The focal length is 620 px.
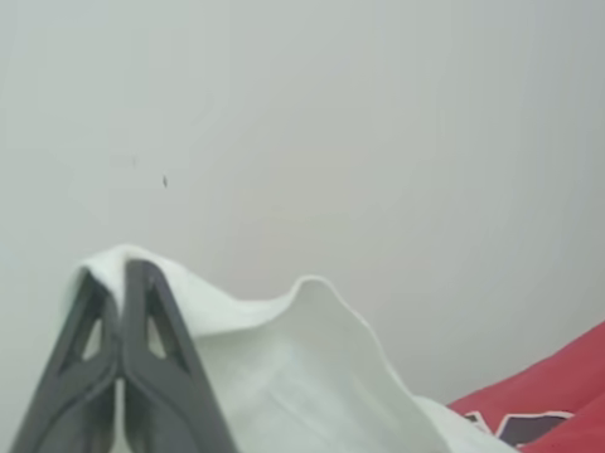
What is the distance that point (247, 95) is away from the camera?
0.504m

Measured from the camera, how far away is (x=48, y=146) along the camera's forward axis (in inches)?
17.31

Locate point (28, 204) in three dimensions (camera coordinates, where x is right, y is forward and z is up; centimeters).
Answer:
(-20.6, 44.0, 1.9)

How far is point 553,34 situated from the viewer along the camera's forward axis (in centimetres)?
60.3

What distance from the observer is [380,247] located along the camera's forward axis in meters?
0.581

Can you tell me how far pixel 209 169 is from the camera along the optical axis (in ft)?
1.644

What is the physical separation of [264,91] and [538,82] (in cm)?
24.5

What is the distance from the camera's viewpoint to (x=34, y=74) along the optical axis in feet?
1.398

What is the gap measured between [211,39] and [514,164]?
29.5cm

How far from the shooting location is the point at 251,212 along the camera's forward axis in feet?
1.719

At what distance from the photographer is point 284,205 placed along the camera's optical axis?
1.757 feet

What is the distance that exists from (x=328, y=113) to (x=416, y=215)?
0.125 meters

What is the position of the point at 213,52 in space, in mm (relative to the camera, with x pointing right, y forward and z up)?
(-68, 484, 135)

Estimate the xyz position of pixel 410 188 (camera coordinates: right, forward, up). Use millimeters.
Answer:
(88, 581, 32)

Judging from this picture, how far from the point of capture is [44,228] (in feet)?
1.470
